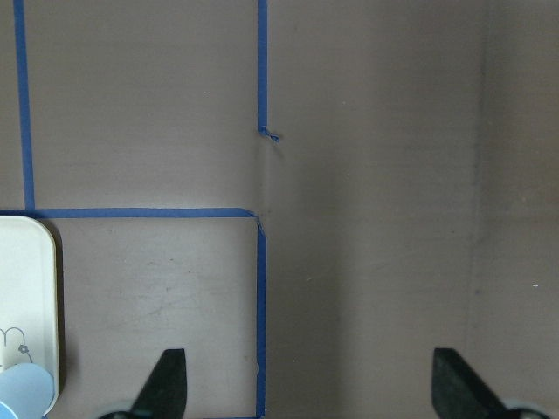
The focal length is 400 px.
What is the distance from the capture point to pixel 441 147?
17.32 inches

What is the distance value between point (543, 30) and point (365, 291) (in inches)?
13.48

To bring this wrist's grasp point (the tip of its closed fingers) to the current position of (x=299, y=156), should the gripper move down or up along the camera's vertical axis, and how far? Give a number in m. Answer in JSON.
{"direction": "up", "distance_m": 0.116}

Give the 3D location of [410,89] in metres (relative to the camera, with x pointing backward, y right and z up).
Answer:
(-0.431, 0.136, 0.130)

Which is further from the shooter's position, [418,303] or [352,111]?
[418,303]

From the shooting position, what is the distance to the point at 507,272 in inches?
18.18

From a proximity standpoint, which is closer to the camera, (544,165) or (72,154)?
(72,154)

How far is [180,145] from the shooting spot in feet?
1.38

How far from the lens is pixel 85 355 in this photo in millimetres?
442

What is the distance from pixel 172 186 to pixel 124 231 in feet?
0.23

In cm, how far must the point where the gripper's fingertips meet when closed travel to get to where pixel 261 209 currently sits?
28.3

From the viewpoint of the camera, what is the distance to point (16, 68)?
403 millimetres

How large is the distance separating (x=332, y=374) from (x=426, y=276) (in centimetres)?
15.4

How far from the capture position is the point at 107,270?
43.2cm

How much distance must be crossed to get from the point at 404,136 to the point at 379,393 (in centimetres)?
29.3

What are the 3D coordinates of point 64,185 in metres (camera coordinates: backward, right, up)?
(-0.419, -0.225, 0.027)

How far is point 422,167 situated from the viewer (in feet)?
1.45

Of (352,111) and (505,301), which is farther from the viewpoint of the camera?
(505,301)

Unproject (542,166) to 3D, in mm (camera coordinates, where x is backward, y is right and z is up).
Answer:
(-450, 291, 50)

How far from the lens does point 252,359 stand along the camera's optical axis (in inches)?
17.85

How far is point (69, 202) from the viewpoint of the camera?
422 mm

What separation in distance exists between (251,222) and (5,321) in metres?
0.28

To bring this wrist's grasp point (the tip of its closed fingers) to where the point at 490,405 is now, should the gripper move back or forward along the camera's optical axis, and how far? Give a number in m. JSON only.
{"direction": "back", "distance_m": 0.049}

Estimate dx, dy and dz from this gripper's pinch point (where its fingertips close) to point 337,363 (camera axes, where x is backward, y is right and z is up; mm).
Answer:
(-300, 51, -116)

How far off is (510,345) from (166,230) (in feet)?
1.36

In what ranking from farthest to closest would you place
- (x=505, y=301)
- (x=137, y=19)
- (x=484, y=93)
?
(x=505, y=301), (x=484, y=93), (x=137, y=19)

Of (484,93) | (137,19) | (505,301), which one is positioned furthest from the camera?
(505,301)
